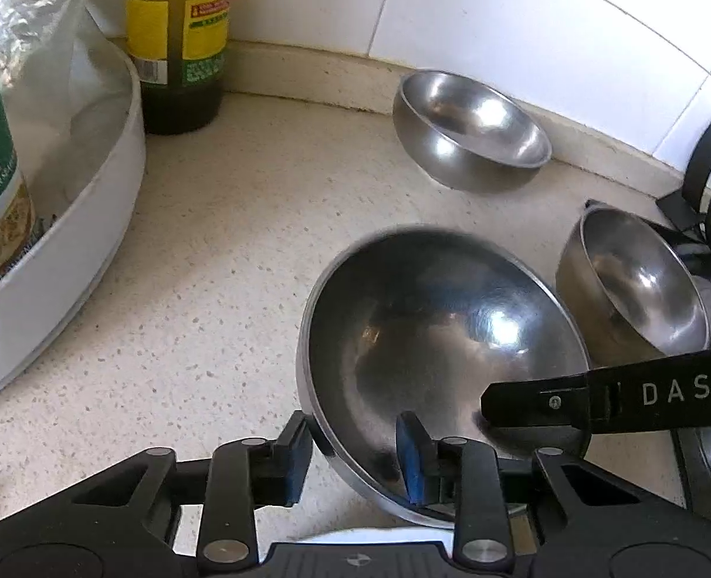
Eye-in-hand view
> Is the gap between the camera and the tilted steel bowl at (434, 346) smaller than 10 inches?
Yep
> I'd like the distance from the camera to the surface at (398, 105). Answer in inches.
About 10.6 inches
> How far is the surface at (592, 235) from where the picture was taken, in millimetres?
About 246 millimetres
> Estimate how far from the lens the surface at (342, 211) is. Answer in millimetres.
About 265 millimetres
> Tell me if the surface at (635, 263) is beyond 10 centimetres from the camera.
Yep
